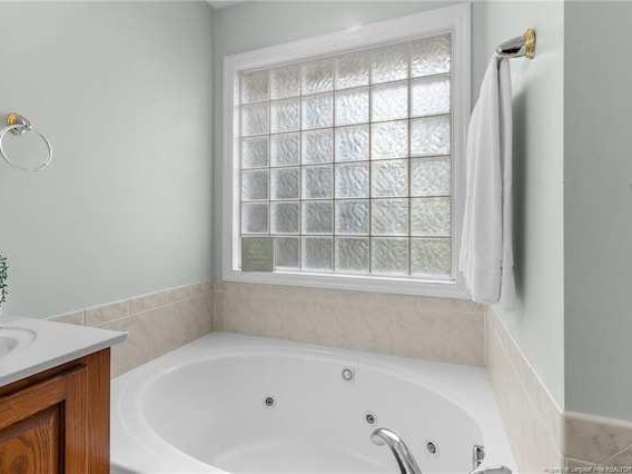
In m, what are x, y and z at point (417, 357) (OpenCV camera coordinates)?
(0.48, 0.58, 1.79)

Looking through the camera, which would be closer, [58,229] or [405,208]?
[58,229]

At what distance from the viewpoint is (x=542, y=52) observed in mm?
816

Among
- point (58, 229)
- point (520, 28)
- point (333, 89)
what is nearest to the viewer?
point (520, 28)

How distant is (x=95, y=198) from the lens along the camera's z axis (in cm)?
145

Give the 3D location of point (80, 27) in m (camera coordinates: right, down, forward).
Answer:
(-0.89, -0.79, 1.38)

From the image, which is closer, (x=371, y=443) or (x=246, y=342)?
(x=371, y=443)

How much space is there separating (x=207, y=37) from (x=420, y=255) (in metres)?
1.68

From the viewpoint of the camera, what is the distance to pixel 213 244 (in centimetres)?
216

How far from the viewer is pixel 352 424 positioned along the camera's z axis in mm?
1738

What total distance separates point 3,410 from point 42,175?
86 cm

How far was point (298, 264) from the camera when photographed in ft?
6.79

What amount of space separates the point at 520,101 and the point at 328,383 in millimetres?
1412

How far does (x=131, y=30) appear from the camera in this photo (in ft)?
5.28

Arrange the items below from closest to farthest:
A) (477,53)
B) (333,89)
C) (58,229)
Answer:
(58,229) < (477,53) < (333,89)

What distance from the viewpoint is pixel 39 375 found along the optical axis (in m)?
0.77

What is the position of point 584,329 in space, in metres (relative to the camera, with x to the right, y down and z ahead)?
(0.48, 0.17, 0.68)

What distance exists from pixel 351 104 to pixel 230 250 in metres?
1.04

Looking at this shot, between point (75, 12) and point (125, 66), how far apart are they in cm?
25

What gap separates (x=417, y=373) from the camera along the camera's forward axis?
165 centimetres

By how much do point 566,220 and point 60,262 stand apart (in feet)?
5.02

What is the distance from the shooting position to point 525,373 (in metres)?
0.96

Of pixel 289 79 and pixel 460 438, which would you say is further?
pixel 289 79
